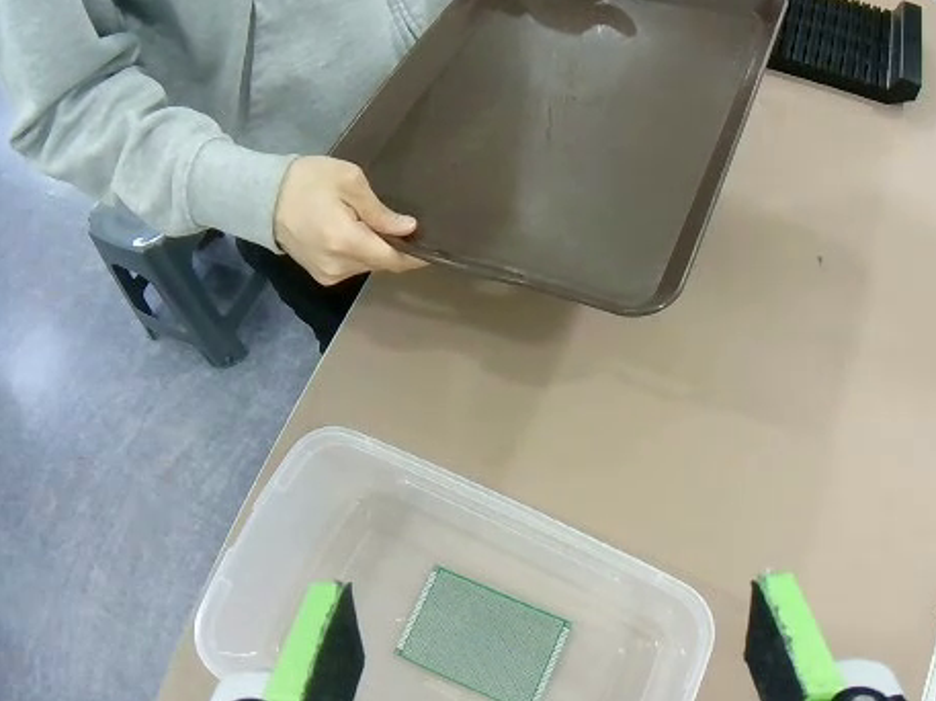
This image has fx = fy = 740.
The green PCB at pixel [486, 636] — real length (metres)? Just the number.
0.118

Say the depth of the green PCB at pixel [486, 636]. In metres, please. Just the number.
0.545

